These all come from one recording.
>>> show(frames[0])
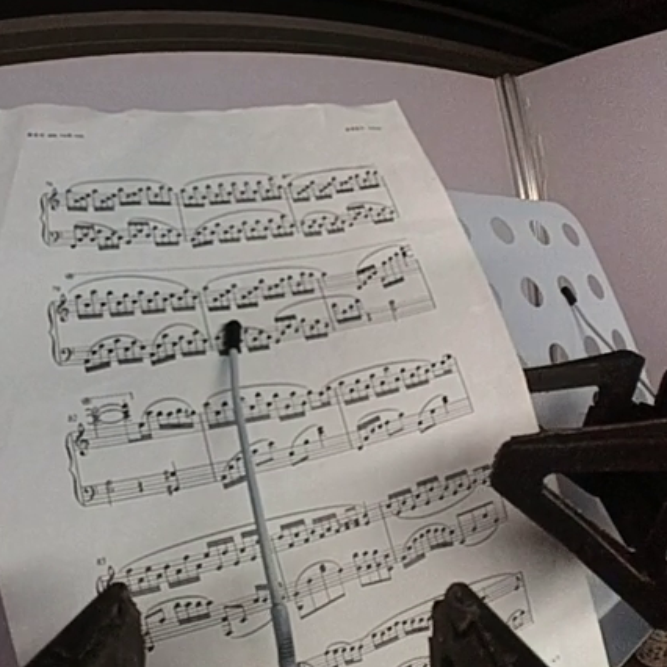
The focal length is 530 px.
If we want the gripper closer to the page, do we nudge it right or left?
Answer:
Left.
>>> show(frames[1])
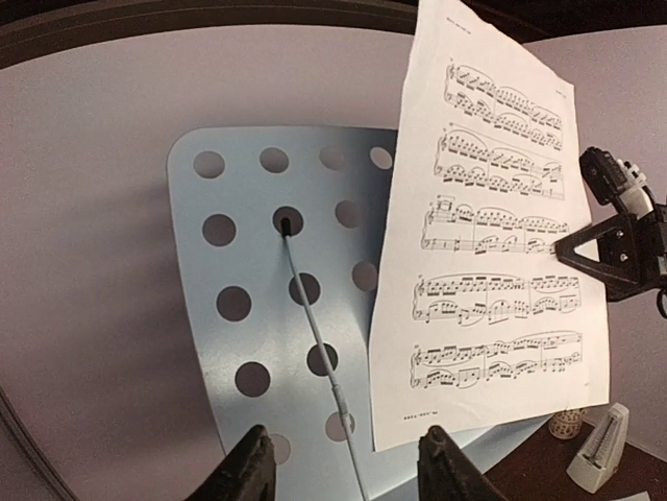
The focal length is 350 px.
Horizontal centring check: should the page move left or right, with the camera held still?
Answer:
Left.
